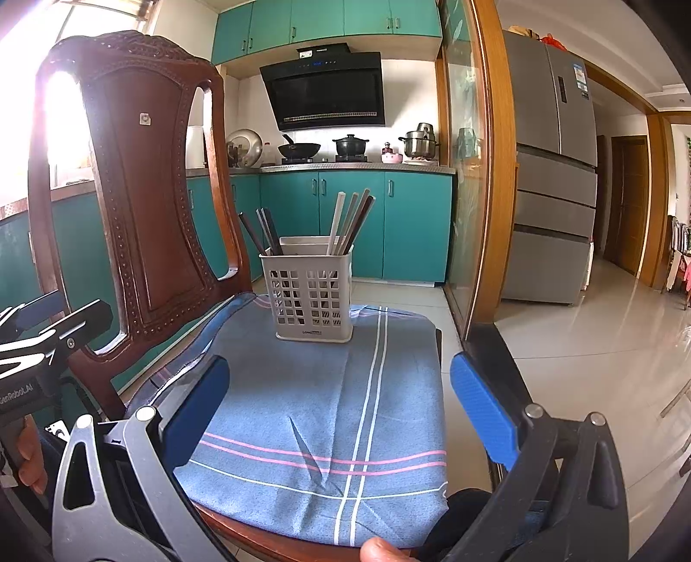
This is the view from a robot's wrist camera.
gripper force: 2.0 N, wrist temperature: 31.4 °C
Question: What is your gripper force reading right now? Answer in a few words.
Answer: It's 2.0 N.

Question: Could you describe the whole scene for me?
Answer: I'm looking at a carved wooden chair in a home, with a cloth spread over its seat and a slotted basket holding utensils on top. Behind it is a kitchen with cabinets, a stove with cookware and a dark range hood. To the right, past a wood-framed glass panel, there's a tall fridge and a shiny tiled floor leading to a doorway.

Question: What's the z-distance of the grey fridge at pixel (553, 173) from the camera, in centimetres?
Answer: 113.1 cm

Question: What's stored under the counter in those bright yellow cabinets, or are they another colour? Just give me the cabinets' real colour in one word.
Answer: Teal

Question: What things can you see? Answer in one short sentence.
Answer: I can see a wooden chair with a cloth on its seat, a plastic basket of chopsticks, kitchen cabinets, a range hood, pots and a fridge.

